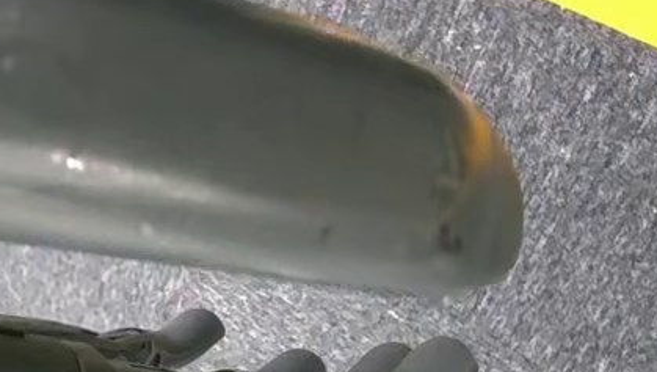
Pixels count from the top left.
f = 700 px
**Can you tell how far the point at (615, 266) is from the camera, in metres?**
Roughly 0.473 m from the viewpoint.

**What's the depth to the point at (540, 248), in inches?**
The depth is 19.7 in.

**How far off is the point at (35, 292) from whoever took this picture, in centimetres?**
About 90.7 cm from the camera.

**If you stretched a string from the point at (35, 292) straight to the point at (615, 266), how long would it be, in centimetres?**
Just about 72.8 cm.

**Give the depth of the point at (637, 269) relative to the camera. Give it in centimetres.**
I'd say 46.5 cm.

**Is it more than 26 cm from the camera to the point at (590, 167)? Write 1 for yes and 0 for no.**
1

